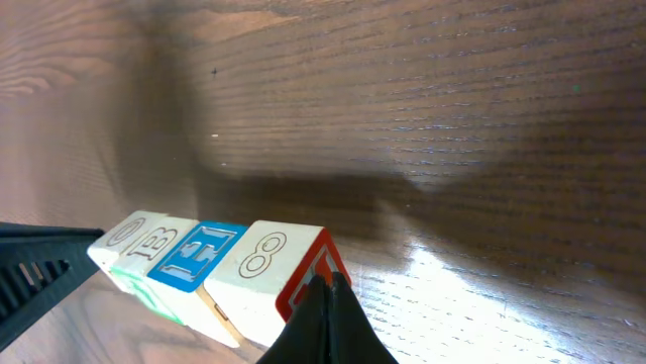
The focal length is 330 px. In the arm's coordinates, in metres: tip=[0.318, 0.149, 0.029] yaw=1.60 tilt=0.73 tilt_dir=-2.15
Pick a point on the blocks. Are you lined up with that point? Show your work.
Blocks: at (202, 257)
Spot straight below the gripper: (380, 268)
Offset right in the picture ≈ -0.043 m
Offset up in the picture ≈ 0.007 m
Picture right, in the arm's axes = (cos(yaw), sin(yaw)) = (cos(1.60), sin(1.60)) = (-0.029, 1.000)
Picture up, in the arm's axes = (-sin(yaw), cos(yaw)) = (-1.000, -0.029)
Move = offset right × picture right + offset up × picture up = -0.043 × (-0.029, 1.000) + 0.007 × (-1.000, -0.029) = (-0.006, -0.043) m
Target = tip + move = (0.318, 0.149) + (-0.006, -0.043) = (0.312, 0.106) m
Distance to move = √((-0.006)² + (-0.043)²) = 0.043 m
Lined up (within 0.02 m)? 0.043 ≥ 0.02, so no
